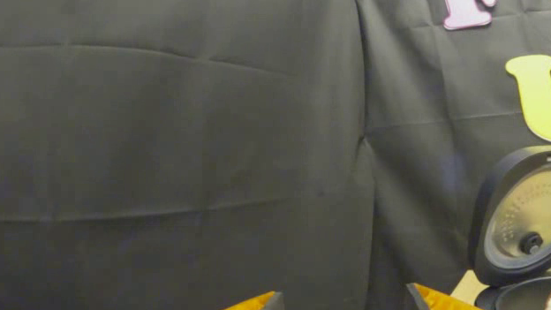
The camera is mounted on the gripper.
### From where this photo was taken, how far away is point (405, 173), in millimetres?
858 mm

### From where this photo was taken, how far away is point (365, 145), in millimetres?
956 mm

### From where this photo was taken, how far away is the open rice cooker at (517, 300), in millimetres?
261 mm

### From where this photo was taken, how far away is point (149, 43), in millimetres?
571 mm

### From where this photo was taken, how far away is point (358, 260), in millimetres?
857 mm

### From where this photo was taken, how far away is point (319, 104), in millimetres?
866 mm

